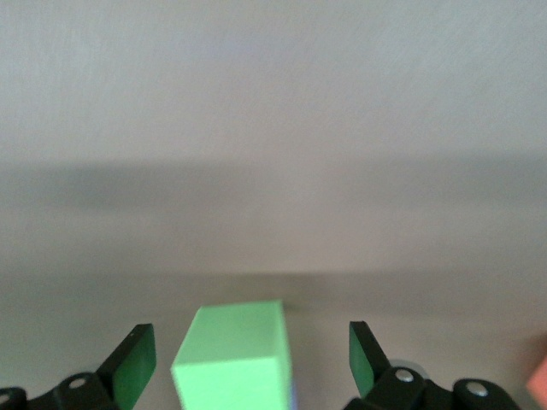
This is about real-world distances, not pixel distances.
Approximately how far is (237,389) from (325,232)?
0.11 metres

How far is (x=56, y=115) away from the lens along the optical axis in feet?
0.69

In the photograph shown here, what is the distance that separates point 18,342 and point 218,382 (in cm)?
19.6

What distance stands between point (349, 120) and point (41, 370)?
1.023 feet

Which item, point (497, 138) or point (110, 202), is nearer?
point (497, 138)

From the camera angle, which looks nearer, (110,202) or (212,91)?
(212,91)

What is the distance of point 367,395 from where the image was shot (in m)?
0.09

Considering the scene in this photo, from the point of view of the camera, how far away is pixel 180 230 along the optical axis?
0.753 ft

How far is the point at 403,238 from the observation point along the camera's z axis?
22.7 centimetres

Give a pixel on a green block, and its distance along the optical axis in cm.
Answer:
[231,359], 17.6 cm

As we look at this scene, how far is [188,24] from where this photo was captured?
0.19 metres

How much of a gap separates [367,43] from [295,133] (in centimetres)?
6.7

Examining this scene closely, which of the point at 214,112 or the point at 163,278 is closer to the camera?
the point at 214,112

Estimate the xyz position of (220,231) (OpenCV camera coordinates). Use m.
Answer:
(-0.038, 0.017, 0.228)

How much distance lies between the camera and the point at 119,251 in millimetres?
236

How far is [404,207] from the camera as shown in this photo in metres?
0.22

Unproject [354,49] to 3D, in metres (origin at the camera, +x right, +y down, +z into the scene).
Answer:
(0.047, -0.093, 0.195)

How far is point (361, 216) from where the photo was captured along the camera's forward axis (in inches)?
8.81
